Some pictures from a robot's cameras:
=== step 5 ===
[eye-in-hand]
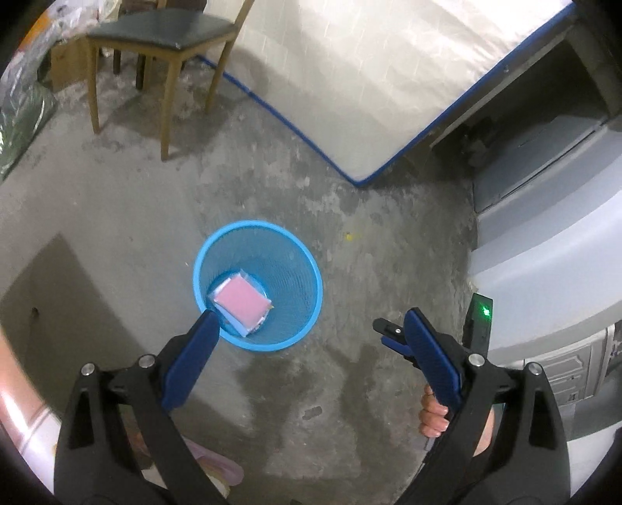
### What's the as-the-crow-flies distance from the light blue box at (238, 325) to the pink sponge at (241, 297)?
0.064 m

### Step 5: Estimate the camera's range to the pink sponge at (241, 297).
0.512 m

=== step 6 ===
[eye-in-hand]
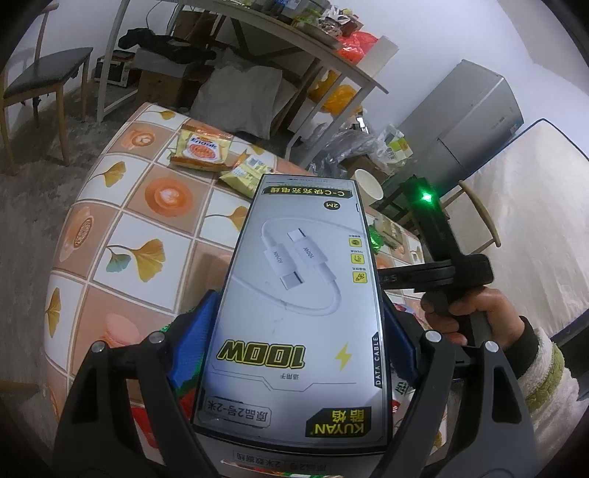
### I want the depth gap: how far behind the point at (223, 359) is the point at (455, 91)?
1.221 m

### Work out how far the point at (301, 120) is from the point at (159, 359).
1.674 m

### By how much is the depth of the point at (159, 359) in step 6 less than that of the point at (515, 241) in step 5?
1.075 m

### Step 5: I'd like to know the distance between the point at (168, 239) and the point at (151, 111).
0.581 m

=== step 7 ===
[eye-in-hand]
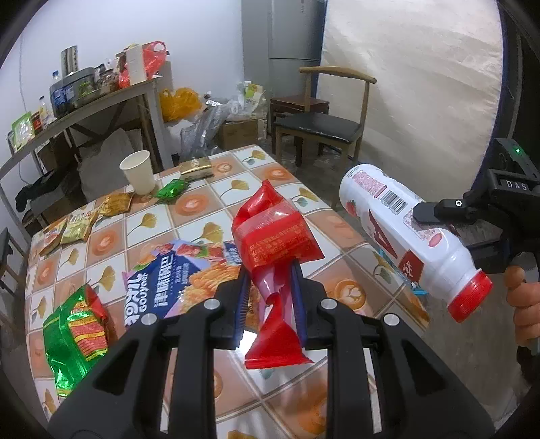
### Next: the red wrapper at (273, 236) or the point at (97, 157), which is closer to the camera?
the red wrapper at (273, 236)

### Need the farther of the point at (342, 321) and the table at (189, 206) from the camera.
the table at (189, 206)

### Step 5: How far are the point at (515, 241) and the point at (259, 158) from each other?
1.573 m

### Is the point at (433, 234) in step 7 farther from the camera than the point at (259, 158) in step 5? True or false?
false

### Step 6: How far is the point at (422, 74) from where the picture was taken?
1.472 m

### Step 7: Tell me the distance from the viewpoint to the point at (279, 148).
1.066 m

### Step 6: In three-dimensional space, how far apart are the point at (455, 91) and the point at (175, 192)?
2.208 m

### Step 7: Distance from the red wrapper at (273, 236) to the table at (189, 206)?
0.312 m

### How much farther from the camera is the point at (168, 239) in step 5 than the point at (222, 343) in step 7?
0.498 m

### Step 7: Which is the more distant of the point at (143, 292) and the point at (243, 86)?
the point at (243, 86)

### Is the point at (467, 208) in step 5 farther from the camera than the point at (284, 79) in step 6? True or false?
true

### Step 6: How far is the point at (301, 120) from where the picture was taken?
1.489 m

